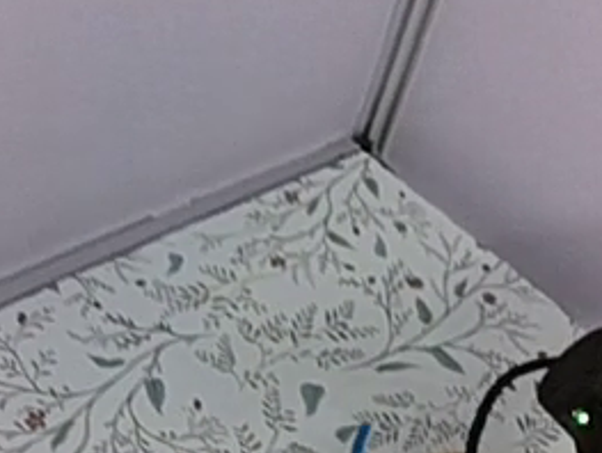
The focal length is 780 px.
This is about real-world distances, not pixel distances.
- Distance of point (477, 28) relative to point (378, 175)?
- 184mm
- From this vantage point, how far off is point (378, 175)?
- 816mm
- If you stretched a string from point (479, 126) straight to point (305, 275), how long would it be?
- 259mm
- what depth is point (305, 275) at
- 681mm
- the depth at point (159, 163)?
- 673mm
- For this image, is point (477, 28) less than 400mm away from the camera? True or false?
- false
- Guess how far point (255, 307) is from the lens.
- 638mm
